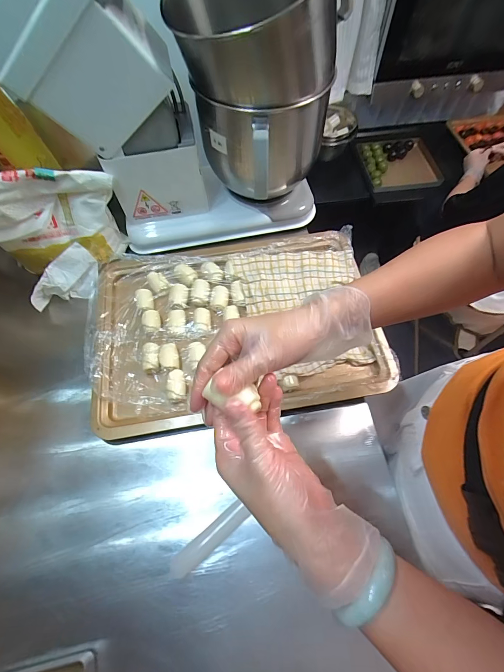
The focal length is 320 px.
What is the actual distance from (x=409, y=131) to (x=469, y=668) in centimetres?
191.6

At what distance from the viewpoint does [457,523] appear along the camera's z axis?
32.9cm

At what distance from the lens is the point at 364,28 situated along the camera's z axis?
1121mm

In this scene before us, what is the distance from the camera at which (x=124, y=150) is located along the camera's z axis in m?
0.518

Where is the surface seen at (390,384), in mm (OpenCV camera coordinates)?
(213, 75, 494)

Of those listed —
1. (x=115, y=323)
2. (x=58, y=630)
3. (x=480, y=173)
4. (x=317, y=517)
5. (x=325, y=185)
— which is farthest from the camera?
(x=325, y=185)

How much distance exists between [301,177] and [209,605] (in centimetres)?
68.3

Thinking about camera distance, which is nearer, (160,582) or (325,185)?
(160,582)

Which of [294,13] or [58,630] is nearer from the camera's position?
[294,13]

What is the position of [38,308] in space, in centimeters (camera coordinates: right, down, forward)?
(-39.2, -5.1, 59.1)

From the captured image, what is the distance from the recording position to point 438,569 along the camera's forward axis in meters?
0.386

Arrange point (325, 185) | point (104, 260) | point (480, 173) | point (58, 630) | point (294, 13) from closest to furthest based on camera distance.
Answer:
point (294, 13), point (58, 630), point (104, 260), point (480, 173), point (325, 185)

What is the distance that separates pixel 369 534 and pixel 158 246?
1.981 feet

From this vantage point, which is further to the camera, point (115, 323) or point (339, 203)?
point (339, 203)

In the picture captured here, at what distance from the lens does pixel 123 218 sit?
2.069 feet

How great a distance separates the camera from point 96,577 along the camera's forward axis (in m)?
0.414

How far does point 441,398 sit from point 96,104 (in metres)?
0.747

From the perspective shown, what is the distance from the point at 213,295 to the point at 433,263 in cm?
36.3

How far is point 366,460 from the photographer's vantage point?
480 mm

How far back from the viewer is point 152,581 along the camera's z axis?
41.3cm

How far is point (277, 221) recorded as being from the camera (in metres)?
0.659

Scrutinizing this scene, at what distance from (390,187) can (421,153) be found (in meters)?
0.276

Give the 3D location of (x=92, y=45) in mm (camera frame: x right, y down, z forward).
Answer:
(-226, -410, 454)
